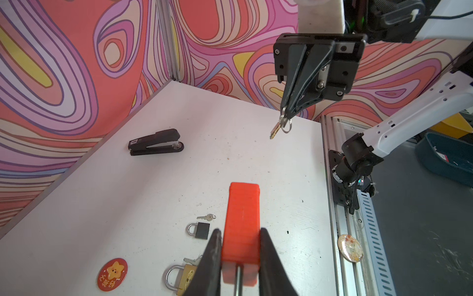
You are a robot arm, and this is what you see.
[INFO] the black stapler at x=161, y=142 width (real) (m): 0.06
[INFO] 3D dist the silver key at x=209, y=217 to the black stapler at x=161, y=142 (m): 0.25
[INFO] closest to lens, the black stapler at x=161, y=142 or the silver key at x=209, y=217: silver key
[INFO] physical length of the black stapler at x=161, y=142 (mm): 140
